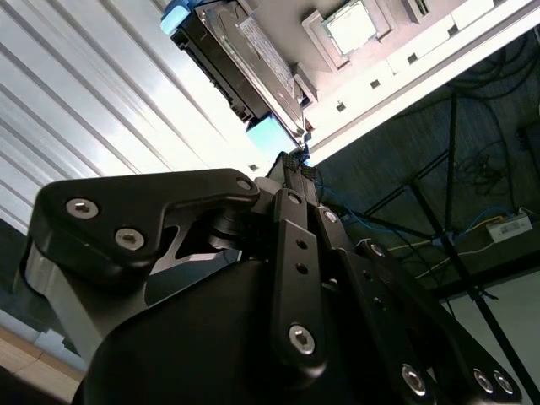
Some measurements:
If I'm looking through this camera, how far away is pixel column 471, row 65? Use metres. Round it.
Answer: approx. 0.32 m
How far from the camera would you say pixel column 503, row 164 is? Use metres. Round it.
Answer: approx. 1.24 m
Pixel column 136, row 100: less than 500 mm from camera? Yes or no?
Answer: yes
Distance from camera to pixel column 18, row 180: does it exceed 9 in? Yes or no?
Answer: yes
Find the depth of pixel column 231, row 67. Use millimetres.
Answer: approx. 185 mm
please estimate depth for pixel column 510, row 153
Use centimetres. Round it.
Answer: approx. 122 cm
